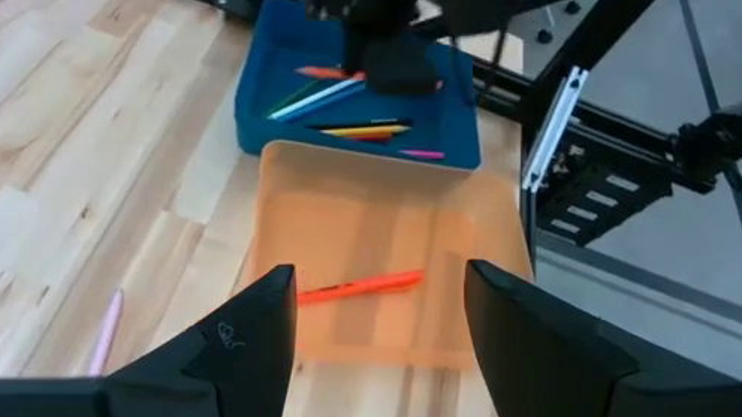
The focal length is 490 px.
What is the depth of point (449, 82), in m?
0.60
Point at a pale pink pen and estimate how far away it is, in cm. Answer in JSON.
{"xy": [105, 343], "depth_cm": 37.6}
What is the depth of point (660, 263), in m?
1.70
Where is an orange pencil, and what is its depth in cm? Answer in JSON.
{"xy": [391, 283], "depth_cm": 46.3}
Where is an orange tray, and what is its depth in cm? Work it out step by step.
Pixel: (364, 215)
Opposite edges: (374, 360), (404, 162)
Apparent span = √((404 − 374)² + (360 − 162)²) = 200 px
Actual span ≈ 19.2 cm
Distance = focal length × actual span ÷ apparent span = 490 × 19.2 ÷ 200 = 47.0 cm
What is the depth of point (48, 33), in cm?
52.3
